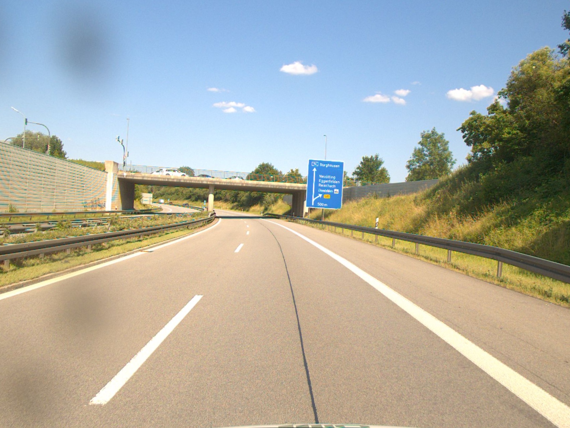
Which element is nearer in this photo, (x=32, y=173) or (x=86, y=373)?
(x=86, y=373)

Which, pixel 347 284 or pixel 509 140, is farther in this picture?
pixel 509 140

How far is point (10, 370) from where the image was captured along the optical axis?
5.73 meters

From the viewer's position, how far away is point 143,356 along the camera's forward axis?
6.24m

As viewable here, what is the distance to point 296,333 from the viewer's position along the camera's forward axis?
729 centimetres

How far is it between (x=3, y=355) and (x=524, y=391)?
5354mm

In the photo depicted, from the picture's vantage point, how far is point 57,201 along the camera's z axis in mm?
63564

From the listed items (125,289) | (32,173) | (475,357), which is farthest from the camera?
(32,173)

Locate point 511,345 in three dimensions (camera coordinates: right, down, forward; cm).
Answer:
(264, 146, 669)

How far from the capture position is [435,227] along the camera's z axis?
102 ft

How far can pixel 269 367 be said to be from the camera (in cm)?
577

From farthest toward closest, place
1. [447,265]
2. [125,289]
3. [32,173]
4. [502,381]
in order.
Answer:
[32,173], [447,265], [125,289], [502,381]

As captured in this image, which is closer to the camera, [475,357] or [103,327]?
[475,357]

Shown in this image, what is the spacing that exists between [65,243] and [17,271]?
8.38ft

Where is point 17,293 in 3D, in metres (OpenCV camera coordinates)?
(-5.18, 1.46, 11.24)

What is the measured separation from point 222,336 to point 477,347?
10.0 ft

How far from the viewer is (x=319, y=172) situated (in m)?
75.7

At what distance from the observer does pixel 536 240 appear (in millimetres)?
19735

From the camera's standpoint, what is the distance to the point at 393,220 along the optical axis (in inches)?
1641

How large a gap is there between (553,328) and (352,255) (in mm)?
12743

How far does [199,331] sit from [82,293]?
457 cm

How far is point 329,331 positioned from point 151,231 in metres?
20.9

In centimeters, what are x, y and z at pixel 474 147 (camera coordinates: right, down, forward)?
(1156, -384, 3491)
